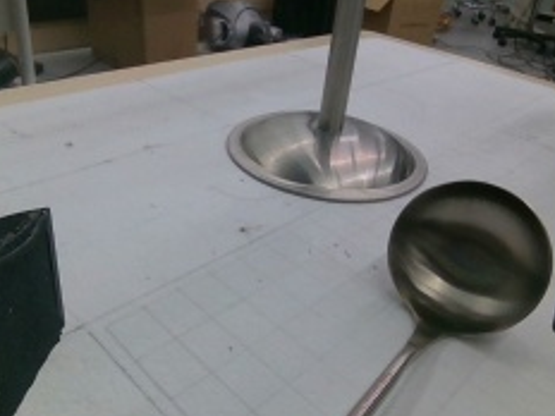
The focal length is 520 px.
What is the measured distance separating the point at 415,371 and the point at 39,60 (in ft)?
8.776

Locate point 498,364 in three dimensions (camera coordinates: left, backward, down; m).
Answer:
(-0.095, -0.227, 0.067)

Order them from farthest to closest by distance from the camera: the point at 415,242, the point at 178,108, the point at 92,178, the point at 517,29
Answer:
the point at 517,29 → the point at 178,108 → the point at 92,178 → the point at 415,242

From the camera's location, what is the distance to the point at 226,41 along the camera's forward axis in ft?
8.643

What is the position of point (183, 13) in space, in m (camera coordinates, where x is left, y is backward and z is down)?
(0.426, -2.305, -0.876)

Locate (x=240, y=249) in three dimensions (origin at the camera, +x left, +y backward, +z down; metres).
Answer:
(0.020, -0.277, 0.022)

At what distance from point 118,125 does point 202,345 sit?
9.21 inches

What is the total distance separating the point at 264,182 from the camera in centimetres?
34.1

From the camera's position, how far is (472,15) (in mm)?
4364

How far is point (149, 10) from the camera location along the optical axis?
219.2 cm

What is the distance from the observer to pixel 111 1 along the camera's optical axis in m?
2.319

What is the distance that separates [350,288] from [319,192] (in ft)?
0.295

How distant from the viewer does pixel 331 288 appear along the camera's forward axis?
0.849 ft

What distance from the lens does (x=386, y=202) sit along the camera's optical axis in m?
0.339

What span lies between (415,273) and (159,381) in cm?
12.3

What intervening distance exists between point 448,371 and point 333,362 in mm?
49

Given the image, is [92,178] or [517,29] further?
[517,29]

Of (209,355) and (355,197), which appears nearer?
(209,355)

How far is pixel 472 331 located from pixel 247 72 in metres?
0.386

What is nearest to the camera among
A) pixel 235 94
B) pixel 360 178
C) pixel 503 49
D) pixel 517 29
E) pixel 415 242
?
pixel 415 242

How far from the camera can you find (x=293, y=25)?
322.1 cm

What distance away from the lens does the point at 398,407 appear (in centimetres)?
20.2

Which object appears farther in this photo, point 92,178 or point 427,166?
point 427,166
